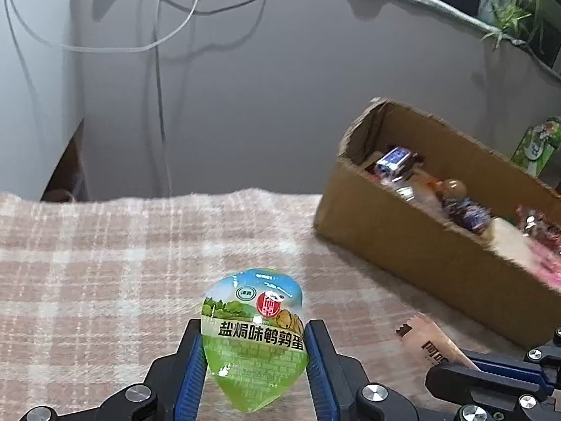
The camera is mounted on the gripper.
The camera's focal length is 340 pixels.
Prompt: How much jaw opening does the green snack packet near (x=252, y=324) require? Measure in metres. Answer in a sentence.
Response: The width across the green snack packet near (x=252, y=324) works out to 0.034 m.

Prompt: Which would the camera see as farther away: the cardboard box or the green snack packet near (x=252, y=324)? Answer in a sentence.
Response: Of the cardboard box and the green snack packet near (x=252, y=324), the more remote from the camera is the cardboard box.

